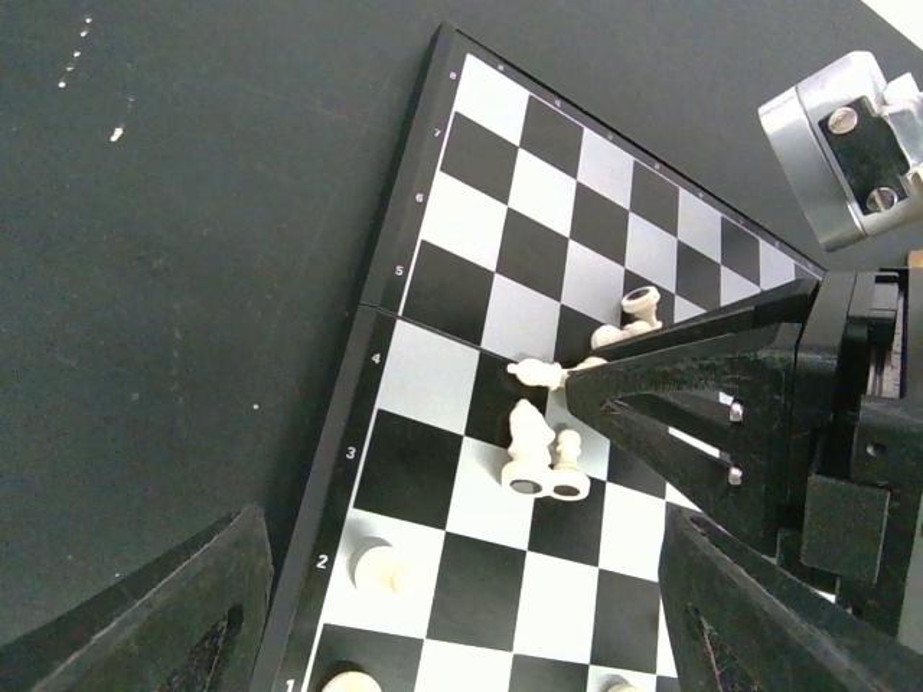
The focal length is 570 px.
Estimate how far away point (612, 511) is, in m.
0.213
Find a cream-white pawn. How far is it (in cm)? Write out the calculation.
Position in the image: (568, 482)
Endpoints: (570, 430), (570, 500)
Size in pixels = 500 - 430 = 70 px
Actual size ≈ 2.5 cm
Distance = focal length * actual size / size in pixels = 570 * 2.5 / 70 = 20.4 cm
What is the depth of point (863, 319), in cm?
14.5
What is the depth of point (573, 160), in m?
0.255
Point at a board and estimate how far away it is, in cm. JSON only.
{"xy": [527, 216], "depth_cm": 23.2}
